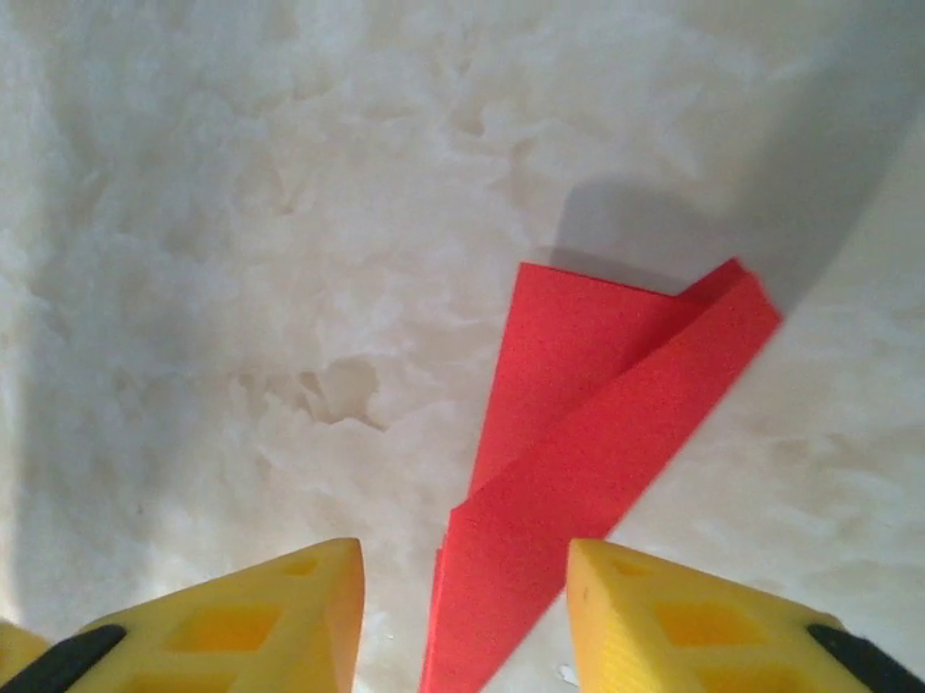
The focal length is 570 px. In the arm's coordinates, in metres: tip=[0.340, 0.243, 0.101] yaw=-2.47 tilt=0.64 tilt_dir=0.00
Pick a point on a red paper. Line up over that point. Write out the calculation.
Red paper: at (612, 371)
Going straight down, the gripper lands at: (603, 461)
Error right in the picture ≈ 0.000 m
Error up in the picture ≈ 0.024 m
Picture right, in the arm's axes = (cos(yaw), sin(yaw)) = (cos(-2.47), sin(-2.47)) = (-0.783, -0.622)
Picture up, in the arm's axes = (-sin(yaw), cos(yaw)) = (0.622, -0.783)
Move = error right × picture right + error up × picture up = 0.000 × (-0.783, -0.622) + 0.024 × (0.622, -0.783) = (0.015, -0.019) m
Target = tip + move = (0.340, 0.243) + (0.015, -0.019) = (0.355, 0.224) m
Length of the move = √(0.015² + (-0.019)²) = 0.024 m
Lined up already (within 0.02 m)? 0.024 ≥ 0.02, so no
